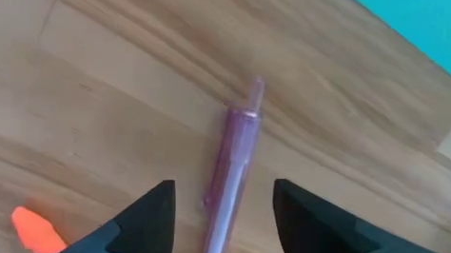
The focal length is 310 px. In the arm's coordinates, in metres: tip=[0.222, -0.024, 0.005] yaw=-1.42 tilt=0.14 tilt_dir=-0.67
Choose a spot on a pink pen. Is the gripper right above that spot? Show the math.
Pink pen: pixel (226, 182)
Going straight down, the gripper lands at: (220, 171)
Gap right in the picture ≈ 0.003 m
Gap up in the picture ≈ -0.005 m
Picture right, in the arm's axes = (cos(yaw), sin(yaw)) = (cos(-1.42), sin(-1.42)) = (0.150, -0.989)
Picture up, in the arm's axes = (-sin(yaw), cos(yaw)) = (0.989, 0.150)
Move = gap right × picture right + gap up × picture up = 0.003 × (0.150, -0.989) + (-0.005) × (0.989, 0.150) = (-0.004, -0.004) m
Target = tip + move = (0.222, -0.024) + (-0.004, -0.004) = (0.218, -0.028) m
Length of the move = √((-0.004)² + (-0.004)²) = 0.006 m
Lined up (within 0.02 m)? 0.006 < 0.02, so yes
